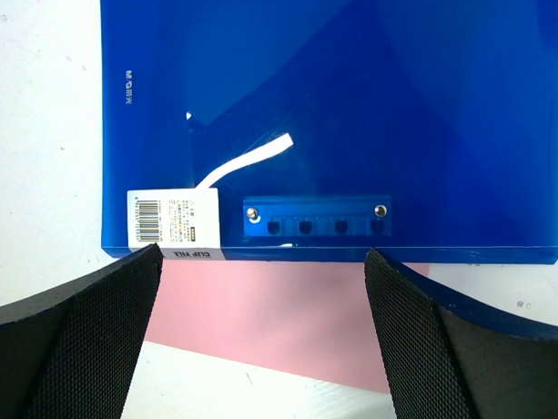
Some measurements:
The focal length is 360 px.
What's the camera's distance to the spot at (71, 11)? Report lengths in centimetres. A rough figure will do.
27 cm.
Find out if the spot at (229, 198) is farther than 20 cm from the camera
Yep.
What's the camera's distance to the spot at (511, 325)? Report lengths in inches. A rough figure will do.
3 in.
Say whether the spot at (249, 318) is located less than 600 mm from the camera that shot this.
Yep.
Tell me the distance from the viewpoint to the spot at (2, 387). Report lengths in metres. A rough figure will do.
0.06 m.
